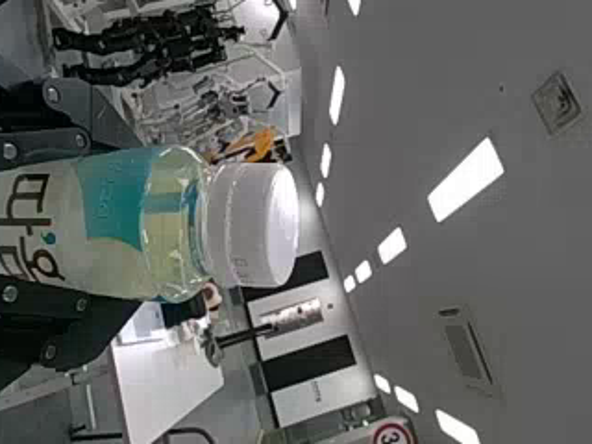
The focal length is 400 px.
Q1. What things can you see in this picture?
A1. I can see a bottle with a white cap held in a black gripper, ceiling lights, a white table, black robotic equipment and a round red-and-white sign.

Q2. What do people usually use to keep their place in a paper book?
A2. A bookmark

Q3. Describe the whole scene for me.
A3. A black gripper is holding a clear bottle with a white cap and a pale yellowish drink inside. The view is turned on its side, showing a large indoor workspace with bright ceiling lights. Robotic equipment and a white table are in the background.

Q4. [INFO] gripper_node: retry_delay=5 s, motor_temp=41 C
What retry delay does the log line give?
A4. The log line gives a retry delay of 5 s.

Q5. how far is point (178, 106) from the bottle at (113, 222) in real life
I need it in feet. Answer in a sentence.
A5. The real-world distance between the bottle at (113, 222) and point (178, 106) is approximately 16.5 ft.

Q6. dist point (61, 121) to point (287, 348)? I need it in feet. Answer in a sentence.
A6. Point (61, 121) and point (287, 348) are 23.9 ft apart.

Q7. Depth reading at point (259, 346)? I need it in feet. Answer in a sentence.
A7. From where the picture was taken, point (259, 346) is about 23.1 ft away.

Q8. Tell me the distance from the viewpoint to the bottle at (113, 222). I need it in feet. Answer in a sentence.
A8. The bottle at (113, 222) appears at a camera distance of 0.4 ft.

